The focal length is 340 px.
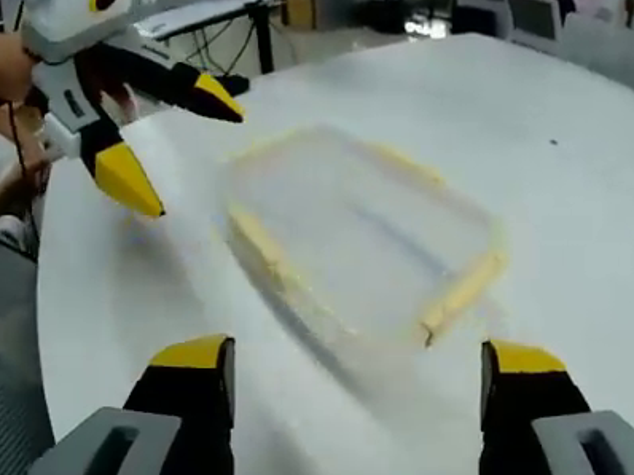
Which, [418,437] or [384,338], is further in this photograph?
[384,338]

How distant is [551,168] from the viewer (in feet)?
0.991

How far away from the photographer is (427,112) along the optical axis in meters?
0.416

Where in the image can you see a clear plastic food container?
(362, 225)

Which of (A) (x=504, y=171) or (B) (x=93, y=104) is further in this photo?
(A) (x=504, y=171)

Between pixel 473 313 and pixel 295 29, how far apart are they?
17.304 feet

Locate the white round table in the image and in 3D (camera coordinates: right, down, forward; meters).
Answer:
(625, 206), at (0.323, -0.021, 0.245)

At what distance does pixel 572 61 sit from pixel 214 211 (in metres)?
1.004

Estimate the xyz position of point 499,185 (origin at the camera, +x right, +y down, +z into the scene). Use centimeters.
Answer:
(17.6, -4.7, 29.0)

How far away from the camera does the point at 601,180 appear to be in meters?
0.278

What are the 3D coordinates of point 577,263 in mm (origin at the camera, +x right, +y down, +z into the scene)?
(205, 28, 211)

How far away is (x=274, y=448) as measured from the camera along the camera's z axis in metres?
0.156

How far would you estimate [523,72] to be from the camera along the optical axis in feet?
1.818

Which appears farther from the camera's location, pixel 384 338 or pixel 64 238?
pixel 64 238

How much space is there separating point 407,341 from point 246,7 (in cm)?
59.9

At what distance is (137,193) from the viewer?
16.4 cm

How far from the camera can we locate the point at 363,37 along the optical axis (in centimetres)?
380.6

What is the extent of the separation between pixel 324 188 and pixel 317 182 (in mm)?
13

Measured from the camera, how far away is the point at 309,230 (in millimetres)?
273
